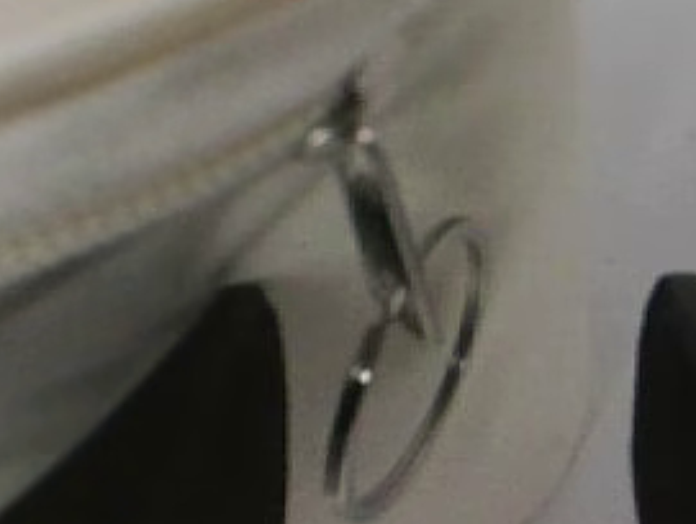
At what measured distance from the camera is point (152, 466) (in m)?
0.09

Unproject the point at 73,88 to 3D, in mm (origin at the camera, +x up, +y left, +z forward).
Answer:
(10, 15, 73)

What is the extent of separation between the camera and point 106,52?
0.07 m

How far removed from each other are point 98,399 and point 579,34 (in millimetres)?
172

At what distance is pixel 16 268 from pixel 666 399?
54mm

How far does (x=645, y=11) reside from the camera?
25.8cm

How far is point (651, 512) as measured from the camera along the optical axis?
0.377 feet

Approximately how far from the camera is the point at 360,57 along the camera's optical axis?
0.271ft

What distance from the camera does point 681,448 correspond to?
0.330 feet

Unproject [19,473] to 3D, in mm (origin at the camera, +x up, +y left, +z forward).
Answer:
(-18, 27, 113)

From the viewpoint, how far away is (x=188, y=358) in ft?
0.34

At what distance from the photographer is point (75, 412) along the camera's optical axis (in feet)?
0.37

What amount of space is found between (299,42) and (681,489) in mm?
50

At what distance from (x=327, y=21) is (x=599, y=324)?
0.16m

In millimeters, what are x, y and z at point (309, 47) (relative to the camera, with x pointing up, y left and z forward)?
(13, 2, 77)

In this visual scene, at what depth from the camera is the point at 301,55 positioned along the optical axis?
78 millimetres
